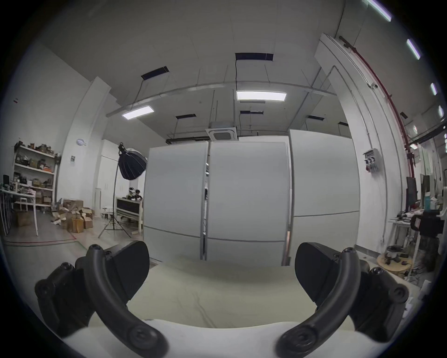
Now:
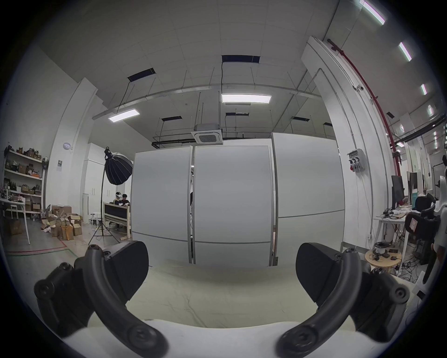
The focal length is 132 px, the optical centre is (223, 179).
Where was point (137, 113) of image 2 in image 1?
[152, 110]
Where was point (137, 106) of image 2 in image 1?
[152, 104]
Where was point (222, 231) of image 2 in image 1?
[236, 229]
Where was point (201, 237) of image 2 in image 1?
[214, 234]
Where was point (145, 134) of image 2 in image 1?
[159, 132]
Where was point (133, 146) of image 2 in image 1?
[148, 143]
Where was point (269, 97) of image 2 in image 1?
[284, 94]
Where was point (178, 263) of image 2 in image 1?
[189, 260]
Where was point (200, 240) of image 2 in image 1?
[213, 236]
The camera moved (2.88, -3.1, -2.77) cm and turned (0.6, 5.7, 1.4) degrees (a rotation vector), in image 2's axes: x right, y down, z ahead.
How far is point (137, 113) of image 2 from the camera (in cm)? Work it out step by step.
Same point in image 1: (152, 110)
Lens distortion: too large to triangulate
Depth by eye ≈ 305.7 cm
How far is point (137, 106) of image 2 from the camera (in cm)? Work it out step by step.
Same point in image 1: (152, 104)
Lens distortion: too large to triangulate
Depth by eye ≈ 527.1 cm
